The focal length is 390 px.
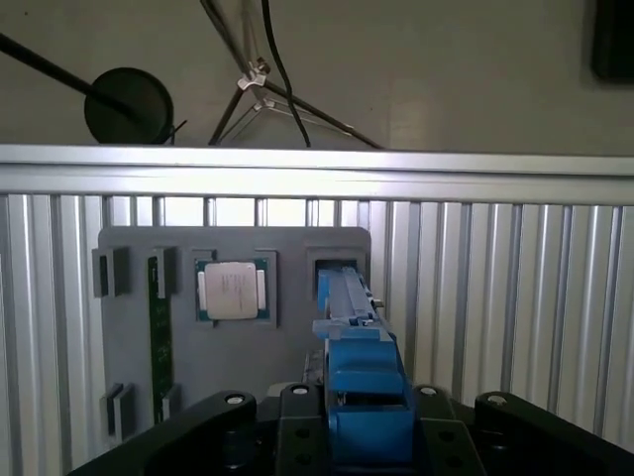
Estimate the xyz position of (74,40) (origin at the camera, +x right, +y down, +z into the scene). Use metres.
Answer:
(-0.652, -0.548, 1.045)

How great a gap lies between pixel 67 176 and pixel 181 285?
12.1 cm

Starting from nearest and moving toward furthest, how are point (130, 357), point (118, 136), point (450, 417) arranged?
point (450, 417)
point (130, 357)
point (118, 136)

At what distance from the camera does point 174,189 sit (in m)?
0.296

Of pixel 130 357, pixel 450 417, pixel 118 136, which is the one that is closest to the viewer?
pixel 450 417

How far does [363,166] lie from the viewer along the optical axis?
0.298 metres

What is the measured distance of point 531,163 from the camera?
0.302 meters

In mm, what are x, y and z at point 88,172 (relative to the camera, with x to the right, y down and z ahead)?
(-173, -54, 296)

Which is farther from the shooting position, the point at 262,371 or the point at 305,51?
the point at 305,51

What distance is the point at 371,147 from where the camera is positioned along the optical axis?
106.4 centimetres

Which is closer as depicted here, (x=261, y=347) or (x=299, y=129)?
(x=261, y=347)

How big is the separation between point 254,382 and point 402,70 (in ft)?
3.292

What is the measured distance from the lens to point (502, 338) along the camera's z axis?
30.9 centimetres

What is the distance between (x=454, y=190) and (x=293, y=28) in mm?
943

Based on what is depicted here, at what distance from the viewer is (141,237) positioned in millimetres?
293

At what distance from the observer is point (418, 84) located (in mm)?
1072

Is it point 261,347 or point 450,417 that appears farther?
point 261,347

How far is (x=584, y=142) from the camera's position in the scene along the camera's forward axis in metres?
1.095

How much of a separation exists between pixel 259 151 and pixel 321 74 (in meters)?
0.858

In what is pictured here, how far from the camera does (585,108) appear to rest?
3.568 ft

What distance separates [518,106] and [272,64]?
68.8 centimetres

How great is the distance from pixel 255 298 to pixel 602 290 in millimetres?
274

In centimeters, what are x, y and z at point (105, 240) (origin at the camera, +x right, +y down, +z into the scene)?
(-15.8, -0.2, 29.3)
